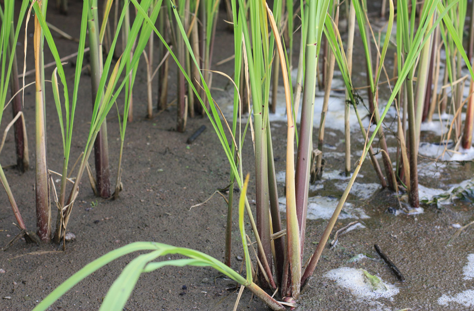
**what depth is the small stick at [389, 263] at
1. 46.1 cm
2. 73.9 cm**
2

**When you look at this photo, can you tell me which of the two, the spot at pixel [204, 207] or the plant stem at [40, 143], is positioned farther away from the camera that took it?
1. the plant stem at [40, 143]
2. the spot at pixel [204, 207]**
2

**Who's farther from the camera here, the spot at pixel [191, 181] or the spot at pixel [86, 248]?
1. the spot at pixel [191, 181]
2. the spot at pixel [86, 248]**
1

**What's the depth of the spot at pixel [334, 148] in this frame?
1. 51.1 cm
2. 235.4 cm
3. 109.7 cm**
3

**Tell me how far it is between the small stick at [389, 263] and the plant stem at [40, 143].
1. 22.8 cm
2. 46.4 cm**
2

**Please give distance of the spot at pixel [191, 181] from the spot at pixel [86, 248].
1. 23.7 cm
2. 12.8 cm**
1

**How far off is the spot at pixel [334, 148] from the spot at pixel [204, 207]?
1. 33.2 cm
2. 65.3 cm**
1

